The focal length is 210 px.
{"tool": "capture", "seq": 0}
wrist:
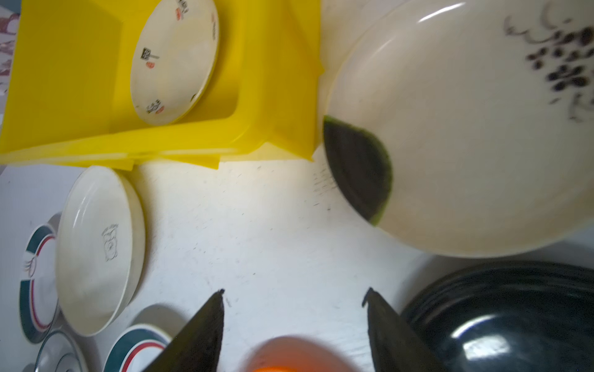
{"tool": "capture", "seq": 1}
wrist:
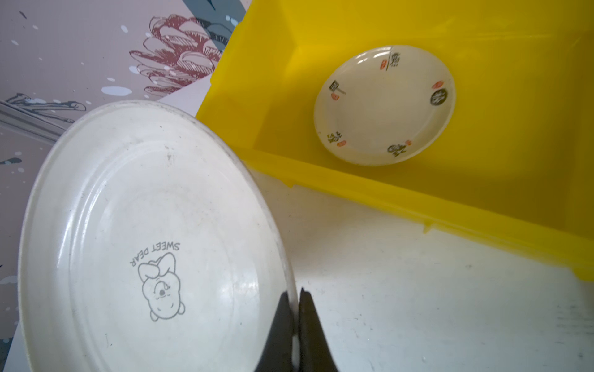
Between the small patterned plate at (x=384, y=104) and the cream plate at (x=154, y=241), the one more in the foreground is the cream plate.
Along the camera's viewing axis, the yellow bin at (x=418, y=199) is 13.2 cm out.
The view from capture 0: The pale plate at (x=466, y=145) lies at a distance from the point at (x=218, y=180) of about 20.7 cm.
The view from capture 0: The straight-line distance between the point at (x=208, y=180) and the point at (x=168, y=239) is 8.6 cm.
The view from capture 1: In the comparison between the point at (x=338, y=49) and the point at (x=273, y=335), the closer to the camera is the point at (x=273, y=335).
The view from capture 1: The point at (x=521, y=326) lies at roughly 16.2 cm from the camera.
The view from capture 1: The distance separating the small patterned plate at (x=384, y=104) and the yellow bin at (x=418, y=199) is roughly 15.4 cm.
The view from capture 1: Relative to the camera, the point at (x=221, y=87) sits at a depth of 25.6 cm.
